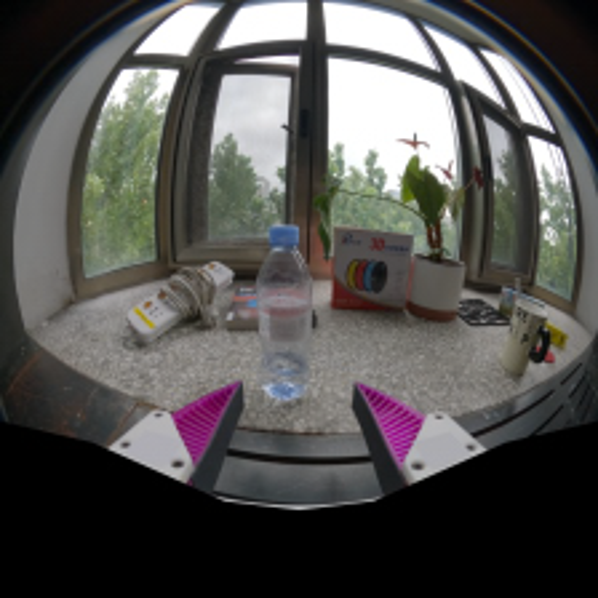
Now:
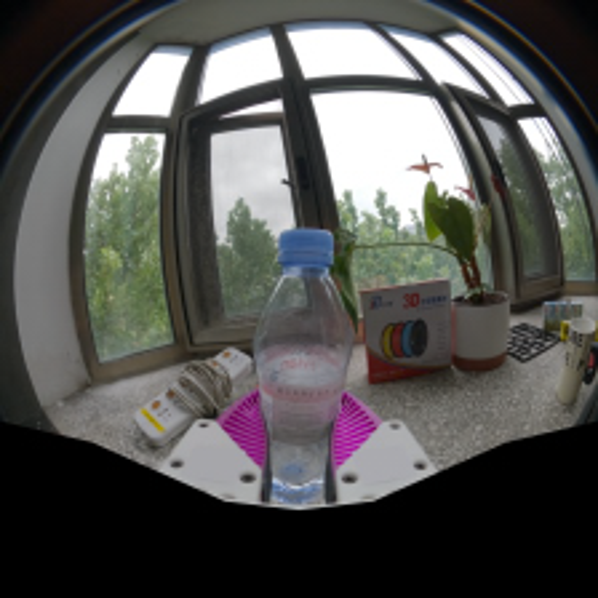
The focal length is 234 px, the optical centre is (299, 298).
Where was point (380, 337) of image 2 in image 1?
[346, 269]
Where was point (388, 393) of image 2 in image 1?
[346, 317]
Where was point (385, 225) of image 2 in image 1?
[370, 184]
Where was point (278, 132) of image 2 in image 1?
[289, 83]
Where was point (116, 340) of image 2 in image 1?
[102, 256]
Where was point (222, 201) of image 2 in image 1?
[219, 135]
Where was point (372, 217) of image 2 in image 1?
[358, 173]
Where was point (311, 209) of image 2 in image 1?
[304, 155]
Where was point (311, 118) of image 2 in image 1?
[322, 78]
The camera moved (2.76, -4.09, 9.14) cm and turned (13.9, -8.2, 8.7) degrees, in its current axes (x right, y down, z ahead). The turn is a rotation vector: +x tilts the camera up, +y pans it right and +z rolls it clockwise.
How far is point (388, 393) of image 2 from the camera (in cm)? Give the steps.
In image 1: (346, 317)
Lens distortion: too large to triangulate
Depth ≈ 42.4 cm
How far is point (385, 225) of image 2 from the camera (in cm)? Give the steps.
In image 1: (370, 184)
Lens distortion: too large to triangulate
Depth ≈ 76.2 cm
